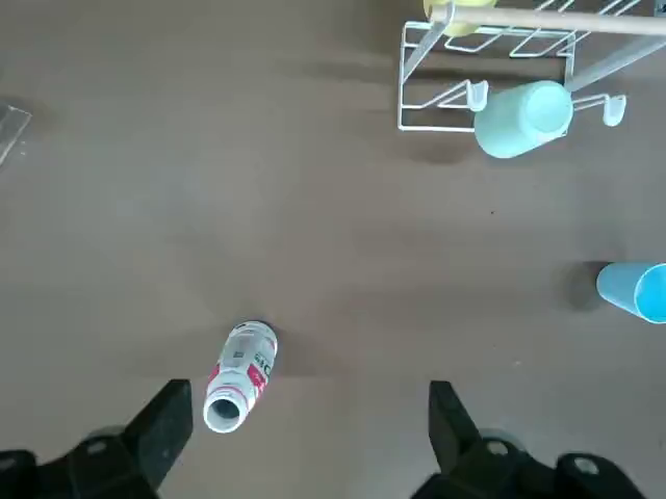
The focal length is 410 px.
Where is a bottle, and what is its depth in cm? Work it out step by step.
Pixel: (240, 375)
Edges: (215, 366), (265, 388)
Size in pixels = √((265 − 215)² + (388 − 366)²) = 55 px
Physical size ≈ 5.7 cm
Depth = focal length × physical size ÷ size in pixels = 410 × 5.7 ÷ 55 = 42.5 cm
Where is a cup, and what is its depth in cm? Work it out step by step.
Pixel: (635, 290)
Edges: (630, 262), (630, 313)
Size in pixels = 313 − 262 = 51 px
Physical size ≈ 6.8 cm
Depth = focal length × physical size ÷ size in pixels = 410 × 6.8 ÷ 51 = 54.7 cm
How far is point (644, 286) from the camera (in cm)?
52.2
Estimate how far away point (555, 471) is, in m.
0.095
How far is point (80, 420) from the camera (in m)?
0.553
